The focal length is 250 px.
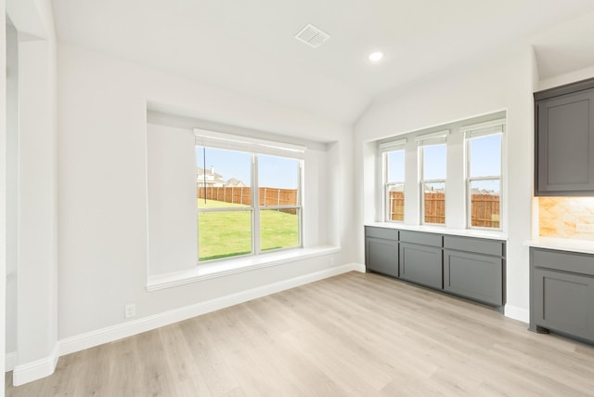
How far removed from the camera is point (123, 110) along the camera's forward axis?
2.47 meters

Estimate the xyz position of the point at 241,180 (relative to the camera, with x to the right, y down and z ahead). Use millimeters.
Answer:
(-842, -269, 3787)

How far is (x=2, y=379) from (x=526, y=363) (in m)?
3.31

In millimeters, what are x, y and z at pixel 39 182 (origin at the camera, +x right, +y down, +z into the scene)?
(-1994, -122, 1924)

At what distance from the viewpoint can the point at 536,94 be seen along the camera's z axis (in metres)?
2.67

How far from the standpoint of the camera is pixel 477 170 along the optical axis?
3525 millimetres

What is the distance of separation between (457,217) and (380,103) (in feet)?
7.09

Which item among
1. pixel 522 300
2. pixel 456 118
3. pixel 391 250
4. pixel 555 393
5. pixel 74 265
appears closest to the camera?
pixel 555 393

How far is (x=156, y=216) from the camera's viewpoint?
9.83 ft

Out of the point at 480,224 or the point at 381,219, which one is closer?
the point at 480,224

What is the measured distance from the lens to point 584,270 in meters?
2.23

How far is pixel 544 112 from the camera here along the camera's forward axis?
2645 mm

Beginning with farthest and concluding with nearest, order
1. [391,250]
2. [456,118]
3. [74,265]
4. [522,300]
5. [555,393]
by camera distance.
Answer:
[391,250] → [456,118] → [522,300] → [74,265] → [555,393]

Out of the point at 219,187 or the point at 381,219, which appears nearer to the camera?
the point at 219,187

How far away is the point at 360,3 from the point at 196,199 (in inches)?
110

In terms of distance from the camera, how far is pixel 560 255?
2.34 m

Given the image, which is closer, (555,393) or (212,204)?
(555,393)

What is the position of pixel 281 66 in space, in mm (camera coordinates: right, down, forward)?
(-190, -1638, 3088)

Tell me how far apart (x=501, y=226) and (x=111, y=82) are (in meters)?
4.87

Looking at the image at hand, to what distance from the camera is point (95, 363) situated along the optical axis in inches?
81.6

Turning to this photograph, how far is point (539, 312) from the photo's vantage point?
2.46 m

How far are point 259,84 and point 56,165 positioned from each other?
2259mm

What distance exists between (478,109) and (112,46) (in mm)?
4074
